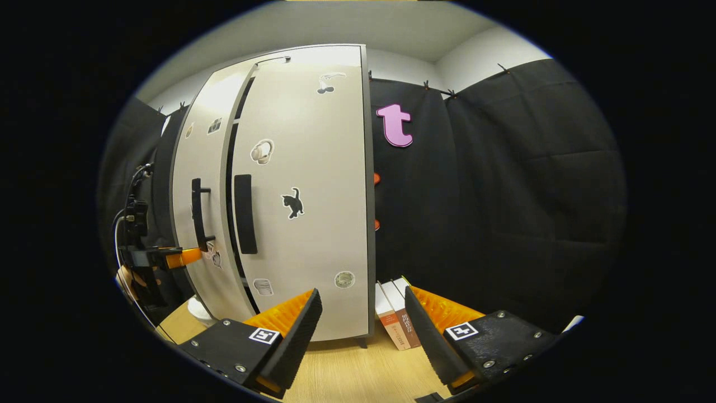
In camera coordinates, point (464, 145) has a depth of 88.7 cm.
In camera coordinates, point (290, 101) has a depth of 28.6 cm.
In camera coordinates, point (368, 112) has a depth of 35.4 cm.
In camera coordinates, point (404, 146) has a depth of 87.5 cm.
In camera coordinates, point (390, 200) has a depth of 87.3 cm.
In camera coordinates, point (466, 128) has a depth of 85.6 cm.
